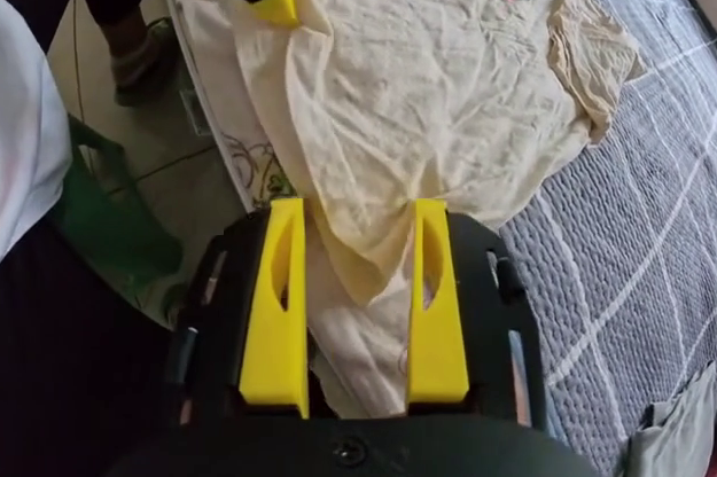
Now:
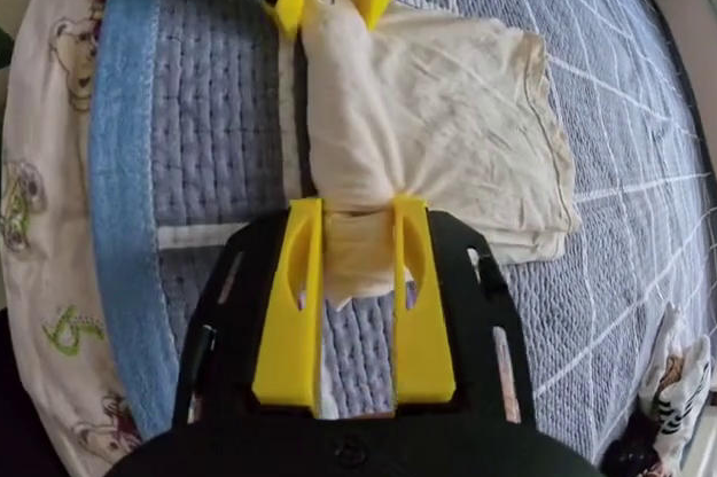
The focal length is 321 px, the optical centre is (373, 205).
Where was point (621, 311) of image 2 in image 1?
[693, 163]
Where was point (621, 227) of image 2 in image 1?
[667, 96]
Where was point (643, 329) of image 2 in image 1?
[714, 177]
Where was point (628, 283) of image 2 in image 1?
[689, 140]
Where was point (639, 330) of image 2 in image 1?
[712, 178]
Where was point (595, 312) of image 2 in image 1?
[677, 164]
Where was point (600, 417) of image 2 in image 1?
[712, 253]
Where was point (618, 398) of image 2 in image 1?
out of view
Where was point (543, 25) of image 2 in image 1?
out of view
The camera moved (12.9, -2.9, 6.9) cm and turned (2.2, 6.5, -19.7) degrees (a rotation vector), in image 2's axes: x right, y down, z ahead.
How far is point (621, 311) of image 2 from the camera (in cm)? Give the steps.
Same point in image 1: (693, 163)
Lens distortion: too large to triangulate
Estimated depth: about 37.9 cm
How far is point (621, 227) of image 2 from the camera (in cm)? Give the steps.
Same point in image 1: (667, 96)
Lens distortion: too large to triangulate
Estimated depth: about 40.4 cm
